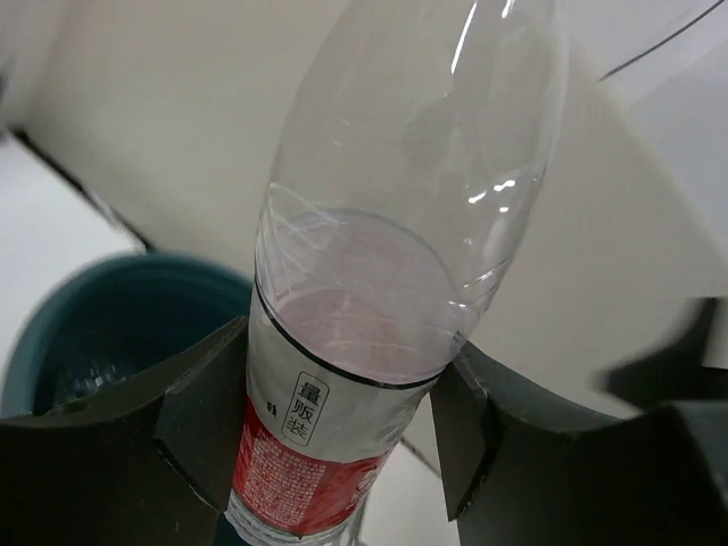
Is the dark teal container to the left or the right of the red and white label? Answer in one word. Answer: Left
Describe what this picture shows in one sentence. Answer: A black gripper holds a clear plastic bottle with a red and white label, with a dark teal round container behind it on the left and a blurry pale background.
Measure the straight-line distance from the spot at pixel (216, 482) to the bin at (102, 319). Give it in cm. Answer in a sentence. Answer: The real-world distance between the spot at pixel (216, 482) and the bin at (102, 319) is approximately 28.6 cm.
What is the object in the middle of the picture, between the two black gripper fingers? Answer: A clear plastic bottle
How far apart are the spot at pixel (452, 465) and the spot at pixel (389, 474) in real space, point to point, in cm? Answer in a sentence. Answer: The segment joining the spot at pixel (452, 465) and the spot at pixel (389, 474) has a length of 69.2 cm.
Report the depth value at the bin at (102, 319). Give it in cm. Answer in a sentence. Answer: The photo places the bin at (102, 319) at a depth of 33.9 cm.
